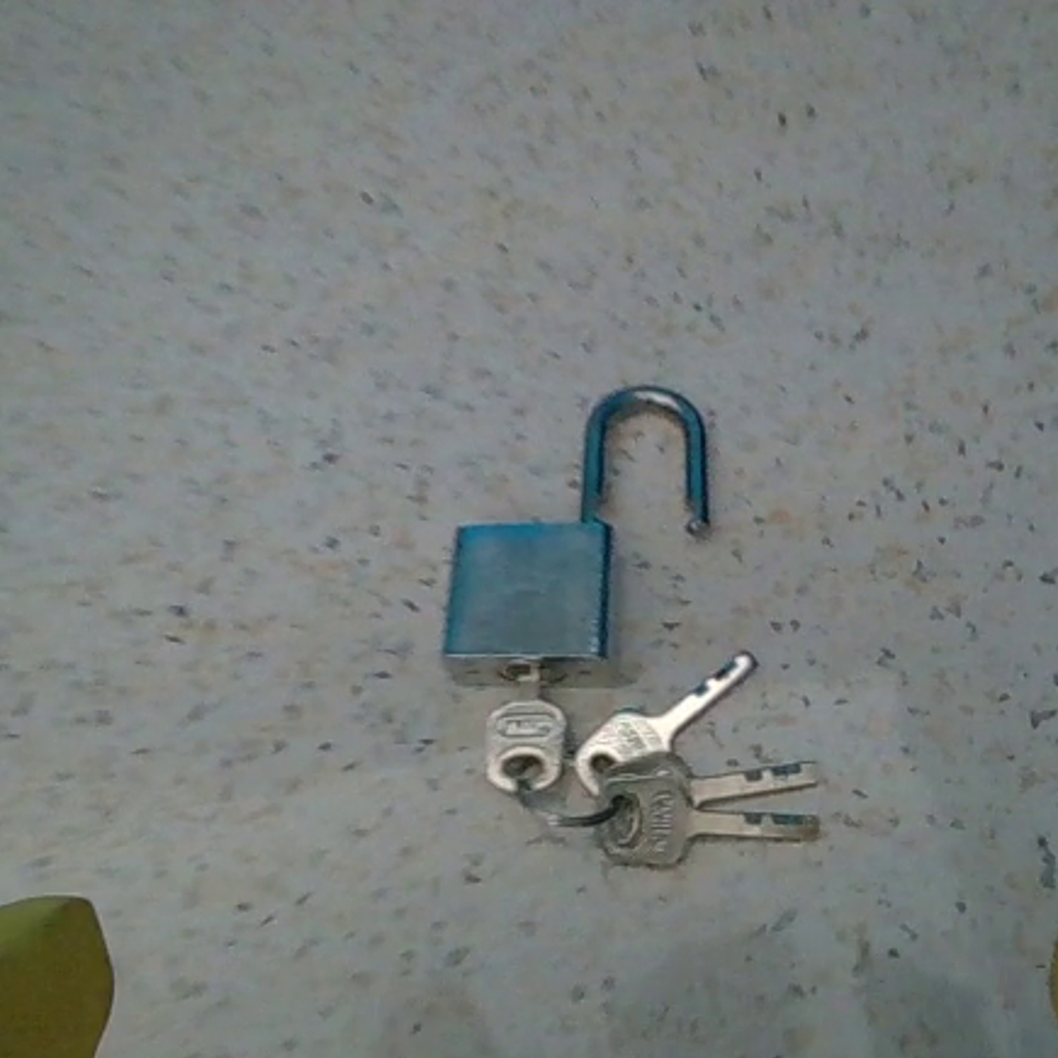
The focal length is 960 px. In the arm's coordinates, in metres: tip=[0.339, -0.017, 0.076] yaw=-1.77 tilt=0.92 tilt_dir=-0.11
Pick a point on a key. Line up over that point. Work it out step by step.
Key: pixel (633, 735)
Where the gripper would land: (625, 991)
Gap right in the picture ≈ 0.003 m
Gap up in the picture ≈ 0.040 m
Picture right, in the arm's axes = (cos(yaw), sin(yaw)) = (cos(-1.77), sin(-1.77)) = (-0.198, -0.980)
Picture up, in the arm's axes = (-sin(yaw), cos(yaw)) = (0.980, -0.198)
Move = gap right × picture right + gap up × picture up = 0.003 × (-0.198, -0.980) + 0.040 × (0.980, -0.198) = (0.039, -0.011) m
New position = tip + move = (0.339, -0.017) + (0.039, -0.011) = (0.378, -0.028) m
Distance to move = √(0.039² + (-0.011)²) = 0.041 m
Lined up already (within 0.02 m)? 0.041 ≥ 0.02, so no
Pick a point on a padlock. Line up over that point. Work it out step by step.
Padlock: pixel (529, 601)
Where the gripper would land: (625, 991)
Gap right in the picture ≈ -0.012 m
Gap up in the picture ≈ 0.062 m
Picture right, in the arm's axes = (cos(yaw), sin(yaw)) = (cos(-1.77), sin(-1.77)) = (-0.198, -0.980)
Picture up, in the arm's axes = (-sin(yaw), cos(yaw)) = (0.980, -0.198)
Move = gap right × picture right + gap up × picture up = -0.012 × (-0.198, -0.980) + 0.062 × (0.980, -0.198) = (0.063, -0.001) m
New position = tip + move = (0.339, -0.017) + (0.063, -0.001) = (0.402, -0.018) m
Distance to move = √(0.063² + (-0.001)²) = 0.063 m
Lined up already (within 0.02 m)? 0.063 ≥ 0.02, so no
